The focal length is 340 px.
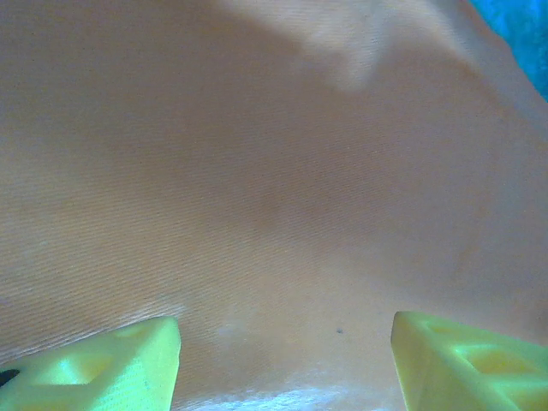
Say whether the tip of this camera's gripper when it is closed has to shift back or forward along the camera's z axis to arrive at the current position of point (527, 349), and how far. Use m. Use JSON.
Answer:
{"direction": "back", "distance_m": 0.026}

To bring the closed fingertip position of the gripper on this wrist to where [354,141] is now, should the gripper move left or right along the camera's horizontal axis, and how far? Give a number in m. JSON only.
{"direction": "right", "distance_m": 0.040}

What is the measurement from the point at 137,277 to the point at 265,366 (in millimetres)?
80

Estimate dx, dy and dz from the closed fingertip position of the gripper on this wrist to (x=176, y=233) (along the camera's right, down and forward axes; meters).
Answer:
(-0.043, -0.024, 0.046)

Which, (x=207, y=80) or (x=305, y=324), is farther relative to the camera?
(x=305, y=324)

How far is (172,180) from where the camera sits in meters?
0.136

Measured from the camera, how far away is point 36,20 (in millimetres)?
108

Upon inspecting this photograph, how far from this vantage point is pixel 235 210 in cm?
15.1

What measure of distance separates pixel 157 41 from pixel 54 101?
4.3 cm

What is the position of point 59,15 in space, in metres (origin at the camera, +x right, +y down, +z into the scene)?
(-0.073, -0.064, 0.111)

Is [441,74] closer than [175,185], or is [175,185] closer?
[175,185]

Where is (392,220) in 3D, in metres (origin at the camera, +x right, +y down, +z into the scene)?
(0.070, 0.009, 0.204)

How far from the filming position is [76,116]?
117 millimetres

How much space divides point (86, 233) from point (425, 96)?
0.650ft

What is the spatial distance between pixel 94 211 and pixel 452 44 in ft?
0.749

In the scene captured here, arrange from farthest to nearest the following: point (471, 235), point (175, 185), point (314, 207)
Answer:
point (471, 235)
point (314, 207)
point (175, 185)

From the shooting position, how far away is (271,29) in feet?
0.493

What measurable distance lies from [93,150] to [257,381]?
5.15 inches

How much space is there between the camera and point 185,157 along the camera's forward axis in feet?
0.452

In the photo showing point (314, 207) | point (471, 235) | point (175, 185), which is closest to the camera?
point (175, 185)

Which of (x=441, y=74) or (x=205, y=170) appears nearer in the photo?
(x=205, y=170)

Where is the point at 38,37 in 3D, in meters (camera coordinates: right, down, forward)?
(-0.079, -0.055, 0.109)

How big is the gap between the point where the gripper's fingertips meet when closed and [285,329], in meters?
0.085

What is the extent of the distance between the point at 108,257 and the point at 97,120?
5.1 cm

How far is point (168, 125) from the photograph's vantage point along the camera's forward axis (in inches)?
5.23

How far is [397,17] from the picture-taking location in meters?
0.188

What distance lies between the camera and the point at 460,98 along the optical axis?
0.735ft
